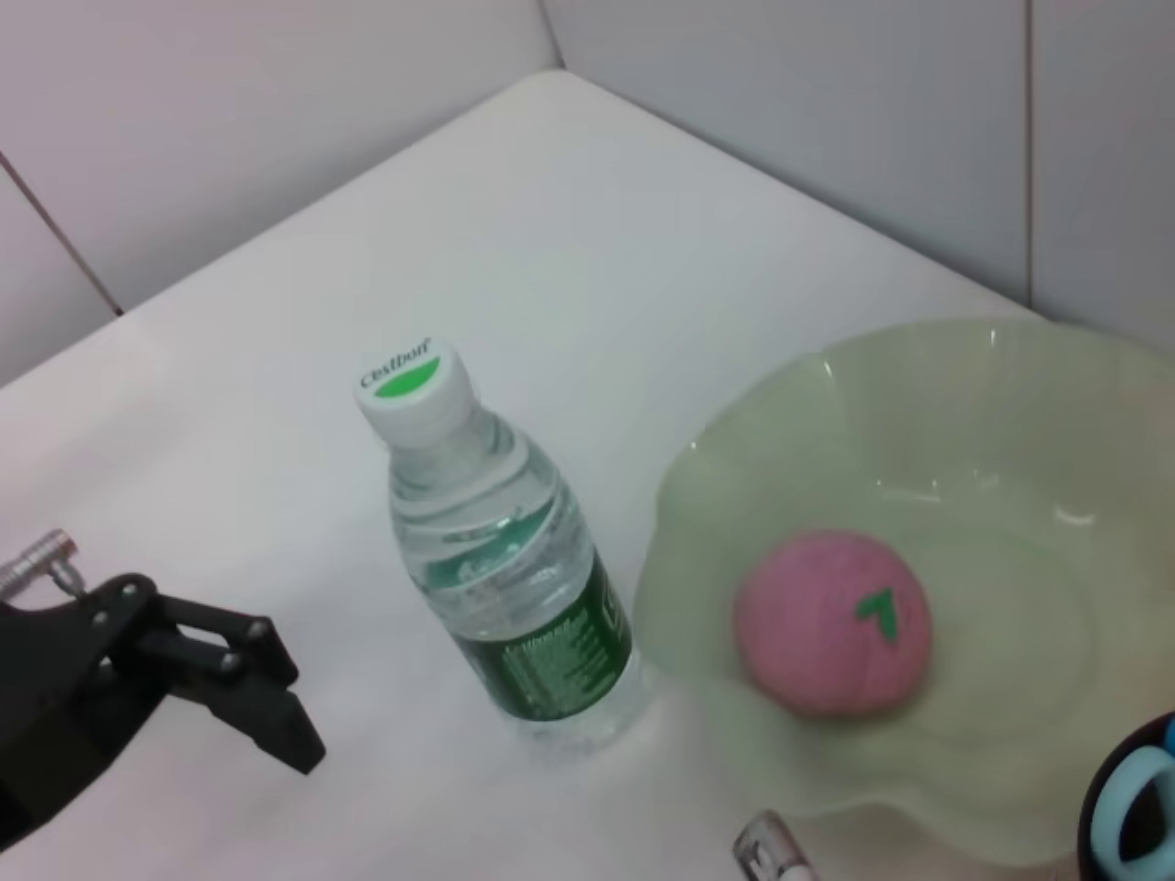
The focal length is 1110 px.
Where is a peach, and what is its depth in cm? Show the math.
Position in the image: (836, 623)
Edges: (733, 624), (931, 624)
Apparent span = 931 - 733 = 198 px
Real span ≈ 6.6 cm
Depth = focal length · real span / apparent span = 1110 · 6.6 / 198 = 37.0 cm
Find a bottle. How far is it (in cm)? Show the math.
Position in the image: (498, 553)
Edges: (419, 590), (579, 504)
Apparent span = √((579 - 419)² + (590 - 504)²) = 182 px
Real span ≈ 5.8 cm
Depth = focal length · real span / apparent span = 1110 · 5.8 / 182 = 35.4 cm
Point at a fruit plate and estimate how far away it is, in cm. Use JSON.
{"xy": [1029, 406], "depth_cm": 42.8}
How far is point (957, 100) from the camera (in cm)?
48.1
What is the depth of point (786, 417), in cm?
44.2
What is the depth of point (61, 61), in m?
0.658
